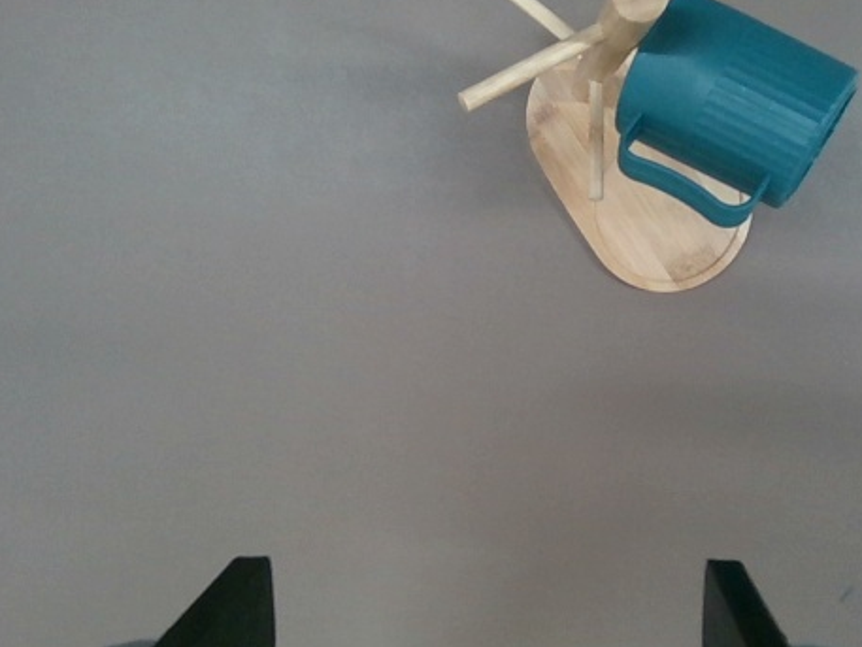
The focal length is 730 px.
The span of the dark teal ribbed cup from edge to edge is 9.7 cm.
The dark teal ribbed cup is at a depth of 33.8 cm.
